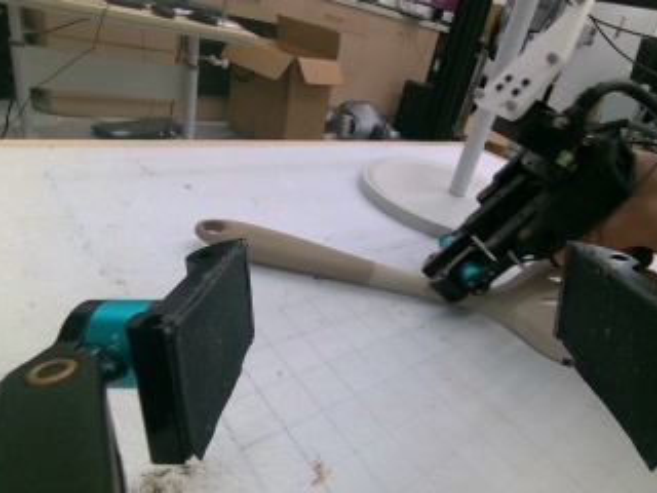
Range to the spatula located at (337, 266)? Maybe 0.293m.
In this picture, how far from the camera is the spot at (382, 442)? About 0.192m from the camera.
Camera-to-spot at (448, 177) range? The depth is 0.512m.
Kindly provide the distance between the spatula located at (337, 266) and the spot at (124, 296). It comes to 0.125m.
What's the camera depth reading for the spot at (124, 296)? It's 0.245m away.
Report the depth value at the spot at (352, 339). About 0.248m.
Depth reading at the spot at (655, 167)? I'd say 0.244m.
